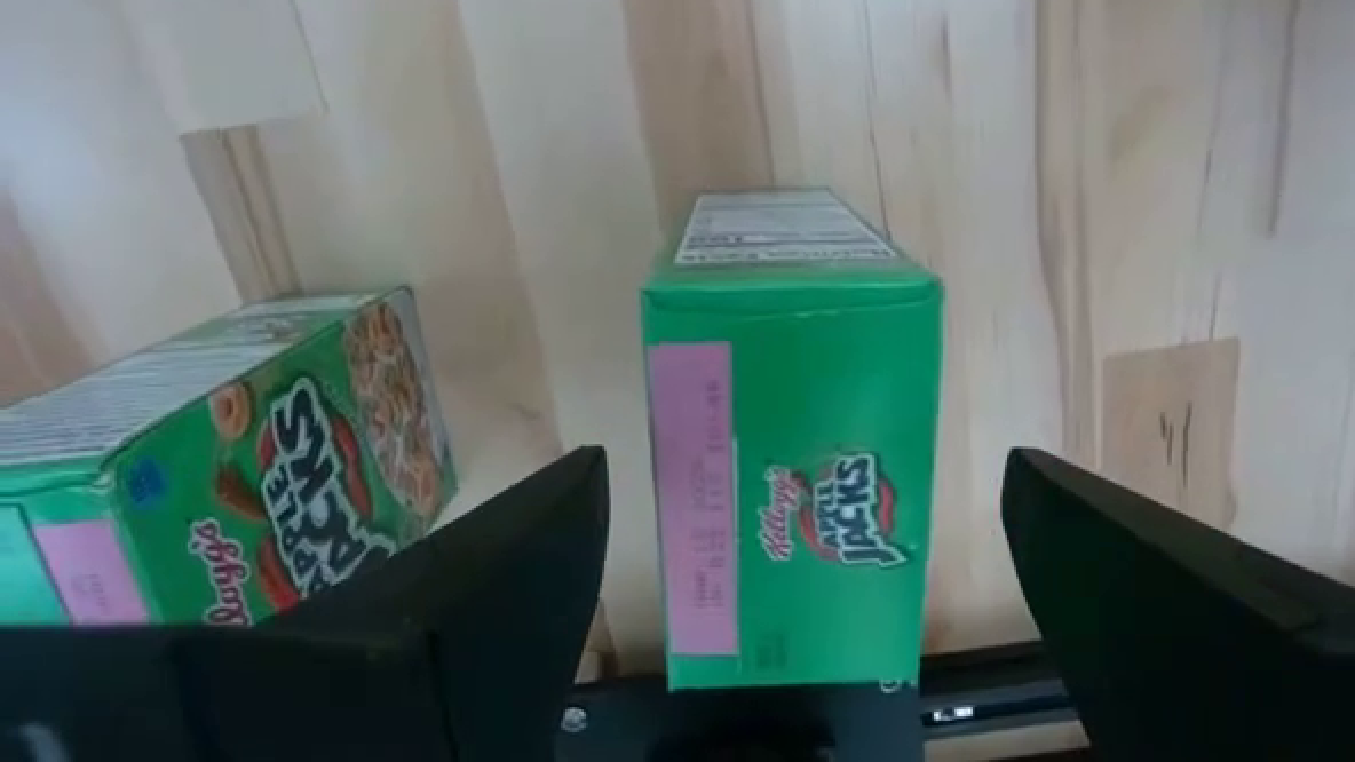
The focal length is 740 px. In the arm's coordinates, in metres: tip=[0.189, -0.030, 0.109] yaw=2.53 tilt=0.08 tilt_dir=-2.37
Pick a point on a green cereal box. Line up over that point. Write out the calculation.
Green cereal box: at (225, 472)
Going straight down, the gripper lands at: (811, 469)
Offset right in the image ≈ -0.108 m
Offset up in the image ≈ -0.012 m
Image right, in the arm's axes = (cos(yaw), sin(yaw)) = (cos(2.53), sin(2.53)) = (-0.819, 0.574)
Image up, in the arm's axes = (-sin(yaw), cos(yaw)) = (-0.574, -0.819)
Move = offset right × image right + offset up × image up = -0.108 × (-0.819, 0.574) + (-0.012) × (-0.574, -0.819) = (0.095, -0.052) m
New position = tip + move = (0.189, -0.030) + (0.095, -0.052) = (0.284, -0.082) m
Distance to move = √(0.095² + (-0.052)²) = 0.108 m
Lined up already (within 0.02 m)? 0.108 ≥ 0.02, so no
